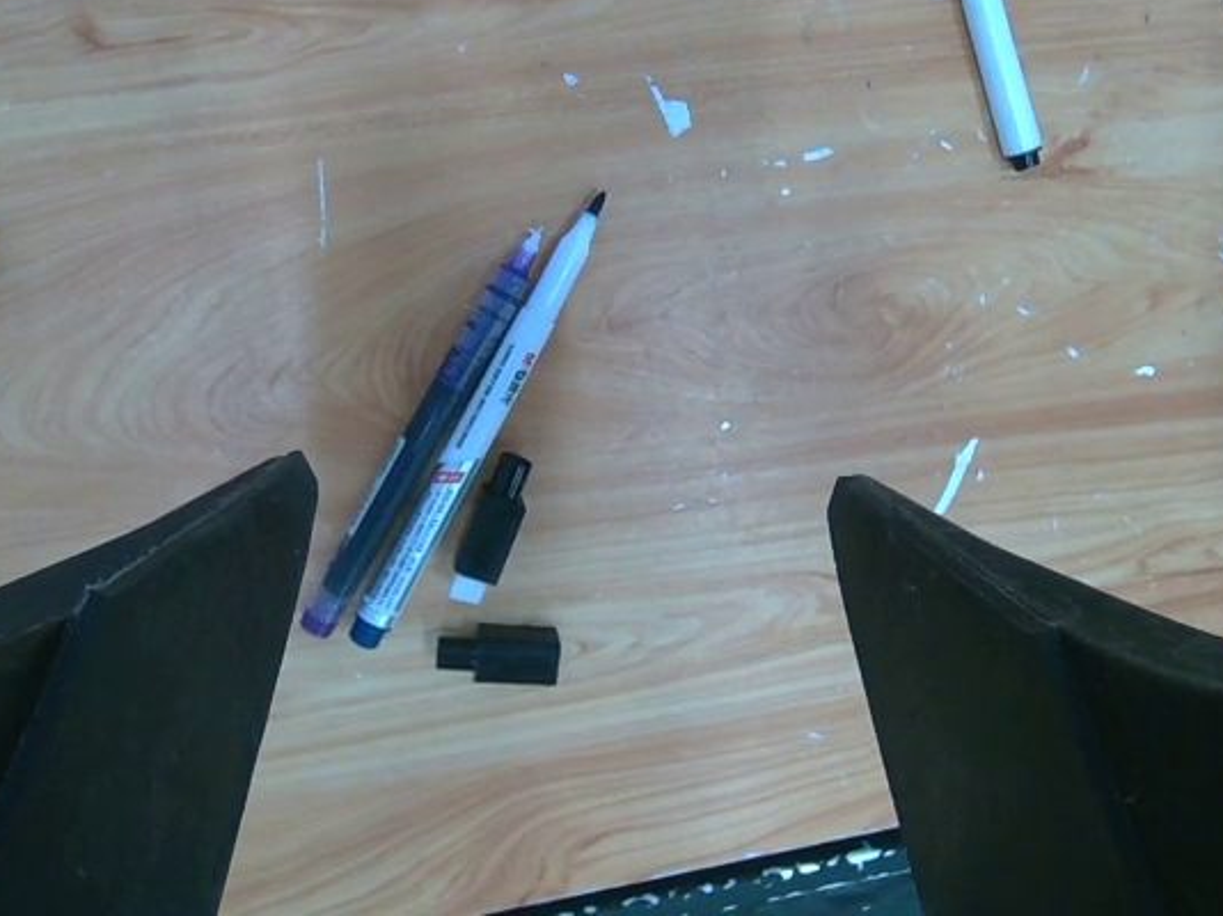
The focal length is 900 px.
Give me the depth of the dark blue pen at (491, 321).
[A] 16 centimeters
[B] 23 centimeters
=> B
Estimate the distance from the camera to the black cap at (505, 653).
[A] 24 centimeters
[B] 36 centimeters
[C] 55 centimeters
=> A
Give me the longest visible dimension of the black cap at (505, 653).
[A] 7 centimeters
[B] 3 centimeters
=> B
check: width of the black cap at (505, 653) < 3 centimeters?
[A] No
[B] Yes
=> B
